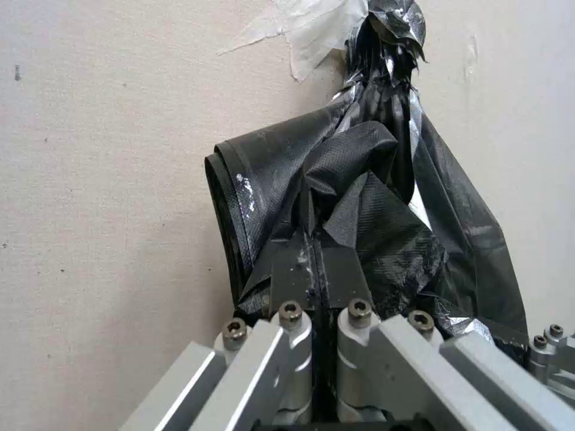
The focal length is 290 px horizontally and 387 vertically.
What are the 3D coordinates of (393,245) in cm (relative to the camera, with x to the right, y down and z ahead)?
(5.9, 1.1, 16.0)

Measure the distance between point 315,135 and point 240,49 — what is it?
0.086 m

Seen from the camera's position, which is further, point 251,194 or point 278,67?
point 278,67

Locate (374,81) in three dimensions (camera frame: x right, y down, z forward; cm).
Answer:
(5.9, -7.0, 19.5)

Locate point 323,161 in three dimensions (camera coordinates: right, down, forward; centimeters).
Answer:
(2.0, -2.4, 16.0)

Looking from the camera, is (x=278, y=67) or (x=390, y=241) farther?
(x=278, y=67)

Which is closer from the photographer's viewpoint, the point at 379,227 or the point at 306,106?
the point at 379,227

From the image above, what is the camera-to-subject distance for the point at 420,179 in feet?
0.604

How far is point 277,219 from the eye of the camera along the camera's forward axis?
0.522 ft

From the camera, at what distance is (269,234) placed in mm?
156

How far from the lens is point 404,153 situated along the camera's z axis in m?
0.181

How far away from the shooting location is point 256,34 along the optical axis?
22.1 cm

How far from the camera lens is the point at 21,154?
172 mm

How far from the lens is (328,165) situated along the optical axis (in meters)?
0.160

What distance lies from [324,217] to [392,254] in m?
0.040

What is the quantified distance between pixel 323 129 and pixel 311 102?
0.218ft

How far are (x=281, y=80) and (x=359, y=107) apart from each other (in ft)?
0.231

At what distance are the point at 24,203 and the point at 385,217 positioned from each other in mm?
214

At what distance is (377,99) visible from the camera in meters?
0.189

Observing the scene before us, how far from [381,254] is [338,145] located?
0.169ft

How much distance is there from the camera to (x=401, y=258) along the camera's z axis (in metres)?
0.157
